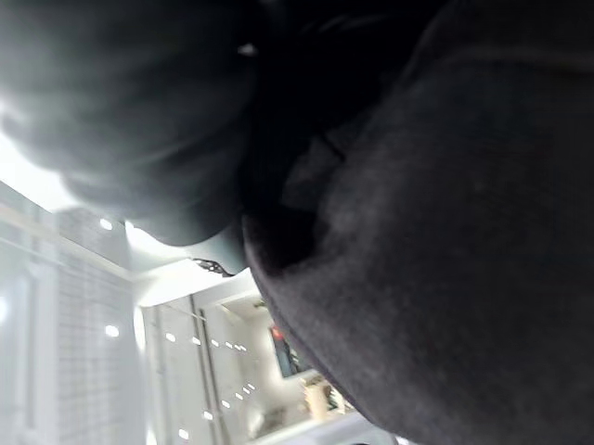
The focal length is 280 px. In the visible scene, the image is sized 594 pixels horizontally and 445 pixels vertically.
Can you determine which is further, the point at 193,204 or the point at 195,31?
the point at 193,204

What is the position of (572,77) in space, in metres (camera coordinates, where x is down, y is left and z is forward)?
(-0.048, -0.087, 0.084)

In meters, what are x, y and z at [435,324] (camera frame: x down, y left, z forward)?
(0.021, -0.033, 0.063)

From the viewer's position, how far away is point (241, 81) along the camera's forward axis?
69 millimetres

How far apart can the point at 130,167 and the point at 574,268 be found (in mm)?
105

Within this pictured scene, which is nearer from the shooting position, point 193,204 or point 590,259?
point 590,259

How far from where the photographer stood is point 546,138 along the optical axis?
0.280 feet

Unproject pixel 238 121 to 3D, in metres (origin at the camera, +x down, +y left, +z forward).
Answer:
(-0.031, 0.014, 0.078)

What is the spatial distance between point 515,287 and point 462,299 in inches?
0.40

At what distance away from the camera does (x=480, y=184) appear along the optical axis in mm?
65

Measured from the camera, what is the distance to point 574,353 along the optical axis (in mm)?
57

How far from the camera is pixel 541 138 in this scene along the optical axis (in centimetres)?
8.6

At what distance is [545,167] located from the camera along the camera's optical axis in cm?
7.7

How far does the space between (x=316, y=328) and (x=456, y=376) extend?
0.038 metres

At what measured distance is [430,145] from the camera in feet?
0.284

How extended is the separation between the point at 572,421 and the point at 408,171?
3.09 inches

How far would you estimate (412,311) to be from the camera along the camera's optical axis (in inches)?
2.61

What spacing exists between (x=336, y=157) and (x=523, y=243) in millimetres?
52

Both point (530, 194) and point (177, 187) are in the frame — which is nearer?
point (530, 194)

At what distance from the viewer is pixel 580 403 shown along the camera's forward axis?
70 mm

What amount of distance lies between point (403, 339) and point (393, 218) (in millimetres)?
30
